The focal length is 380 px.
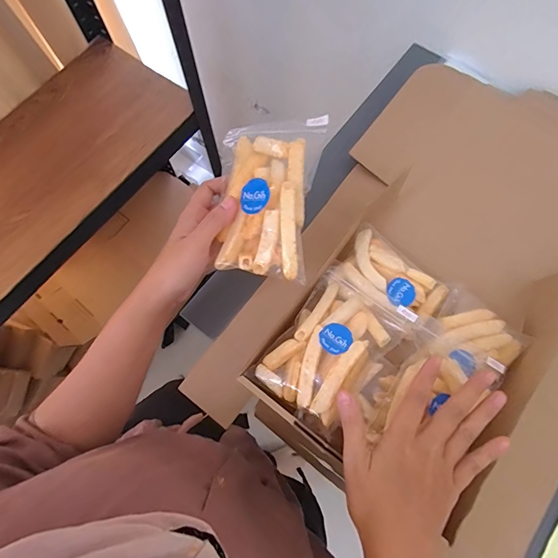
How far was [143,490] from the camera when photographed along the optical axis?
23.2 centimetres

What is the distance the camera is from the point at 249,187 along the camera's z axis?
306mm

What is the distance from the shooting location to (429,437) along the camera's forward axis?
29.1 cm

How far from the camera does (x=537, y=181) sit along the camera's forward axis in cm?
45.5

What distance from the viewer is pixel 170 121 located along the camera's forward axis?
29.85 inches

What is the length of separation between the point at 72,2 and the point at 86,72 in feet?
0.408

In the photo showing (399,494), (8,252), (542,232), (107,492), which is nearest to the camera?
(107,492)

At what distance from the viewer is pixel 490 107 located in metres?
0.487

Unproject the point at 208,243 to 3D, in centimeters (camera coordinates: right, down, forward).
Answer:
(-5.7, -2.9, 30.6)

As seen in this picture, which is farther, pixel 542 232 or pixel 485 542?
pixel 542 232

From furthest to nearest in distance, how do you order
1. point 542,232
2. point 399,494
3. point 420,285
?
point 542,232 → point 420,285 → point 399,494

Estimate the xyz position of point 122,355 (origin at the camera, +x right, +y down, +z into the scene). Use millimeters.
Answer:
(-135, 66, 327)

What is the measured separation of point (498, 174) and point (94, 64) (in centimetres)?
84.9

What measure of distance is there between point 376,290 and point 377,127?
0.220m

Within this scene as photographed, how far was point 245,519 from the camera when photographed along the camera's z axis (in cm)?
27.9

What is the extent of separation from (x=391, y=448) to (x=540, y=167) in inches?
15.45

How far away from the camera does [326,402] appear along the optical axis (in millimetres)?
319

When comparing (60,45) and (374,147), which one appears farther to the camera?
(60,45)

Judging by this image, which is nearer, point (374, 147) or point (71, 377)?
point (71, 377)

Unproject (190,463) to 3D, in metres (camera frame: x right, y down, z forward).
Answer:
(-0.072, 0.148, 0.304)

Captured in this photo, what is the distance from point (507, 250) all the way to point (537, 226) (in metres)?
0.048

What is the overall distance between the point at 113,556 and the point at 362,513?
0.522ft

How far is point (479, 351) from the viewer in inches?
14.27
